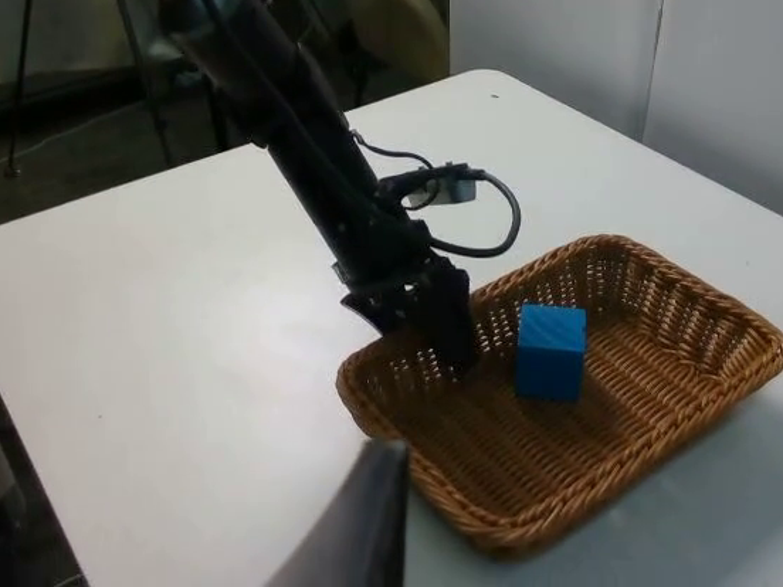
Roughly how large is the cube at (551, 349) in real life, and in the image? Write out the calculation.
Actual span ≈ 7.1 cm
Edge pixels: (547, 398), (555, 305)
Span in the image = √((555 − 547)² + (398 − 305)²) = 93 px
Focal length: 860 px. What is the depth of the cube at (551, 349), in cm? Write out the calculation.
Depth = focal length × actual span ÷ span in the image = 860 × 7.1 ÷ 93 = 65.7 cm
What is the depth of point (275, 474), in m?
0.61
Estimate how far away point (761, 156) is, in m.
0.94
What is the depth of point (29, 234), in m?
0.84
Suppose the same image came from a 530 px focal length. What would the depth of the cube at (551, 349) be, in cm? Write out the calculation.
Depth = focal length × actual span ÷ span in the image = 530 × 7.1 ÷ 93 = 40.5 cm
